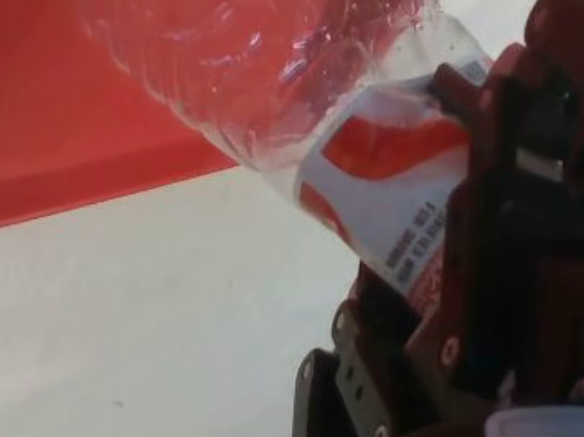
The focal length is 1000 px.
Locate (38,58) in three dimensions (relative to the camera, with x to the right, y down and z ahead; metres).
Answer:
(-0.083, -0.052, 0.337)

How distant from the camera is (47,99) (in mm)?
353

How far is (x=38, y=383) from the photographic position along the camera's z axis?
475 mm

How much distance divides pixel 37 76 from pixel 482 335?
9.20 inches

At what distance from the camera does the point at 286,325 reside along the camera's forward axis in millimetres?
652

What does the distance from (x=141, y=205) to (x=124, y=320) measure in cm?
8.0

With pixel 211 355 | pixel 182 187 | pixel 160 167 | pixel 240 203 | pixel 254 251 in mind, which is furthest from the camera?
pixel 211 355

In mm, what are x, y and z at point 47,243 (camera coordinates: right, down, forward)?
(-99, 10, 408)

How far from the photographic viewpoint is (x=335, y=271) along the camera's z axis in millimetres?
653

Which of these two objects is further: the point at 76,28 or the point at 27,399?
the point at 27,399

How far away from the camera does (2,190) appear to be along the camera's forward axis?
1.164 feet

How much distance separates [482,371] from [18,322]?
0.318 metres

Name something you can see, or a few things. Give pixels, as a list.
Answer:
- bottle [233, 15]

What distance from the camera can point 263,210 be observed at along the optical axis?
1.720 feet

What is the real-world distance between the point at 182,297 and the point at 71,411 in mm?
81

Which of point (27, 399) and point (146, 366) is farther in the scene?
point (146, 366)

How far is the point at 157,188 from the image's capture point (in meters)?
0.442

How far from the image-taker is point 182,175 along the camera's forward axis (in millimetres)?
410
